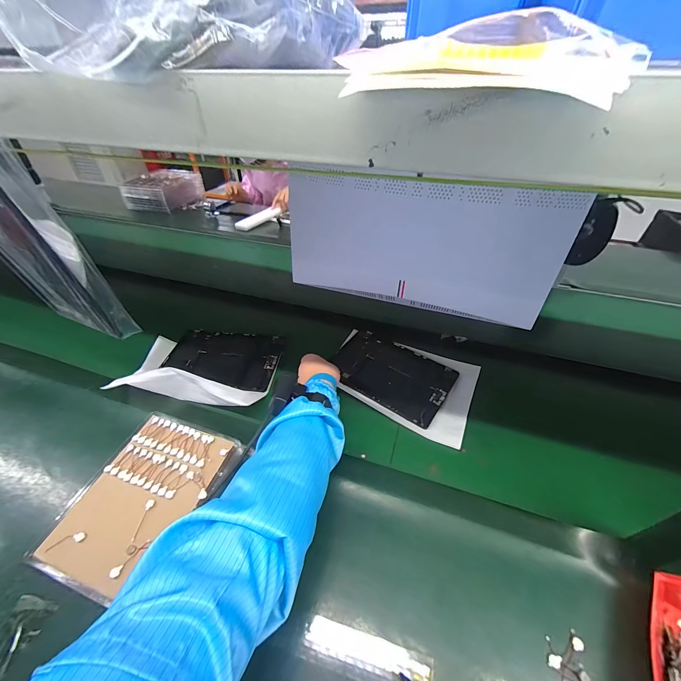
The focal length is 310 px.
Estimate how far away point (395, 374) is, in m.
0.610
